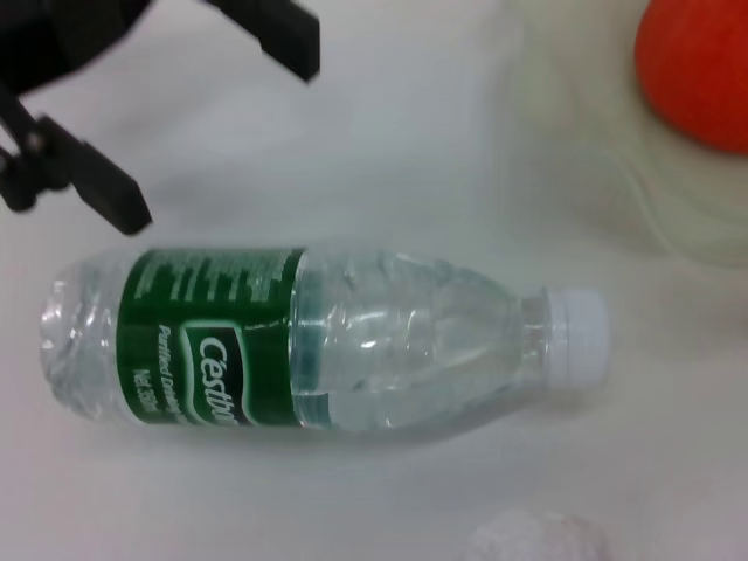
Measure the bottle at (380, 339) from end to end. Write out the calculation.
Actual size ≈ 17.8 cm
Edge pixels: (41, 328), (608, 348)
Size in the image = √((608 − 41)² + (348 − 328)²) = 567 px
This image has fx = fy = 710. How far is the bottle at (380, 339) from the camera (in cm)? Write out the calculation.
Distance = focal length × actual size / size in the image = 710 × 17.8 / 567 = 22.3 cm
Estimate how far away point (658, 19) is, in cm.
27.8
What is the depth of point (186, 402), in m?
0.220
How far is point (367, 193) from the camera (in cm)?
30.8
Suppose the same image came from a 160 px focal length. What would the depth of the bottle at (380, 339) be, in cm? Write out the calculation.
Distance = focal length × actual size / size in the image = 160 × 17.8 / 567 = 5.0 cm
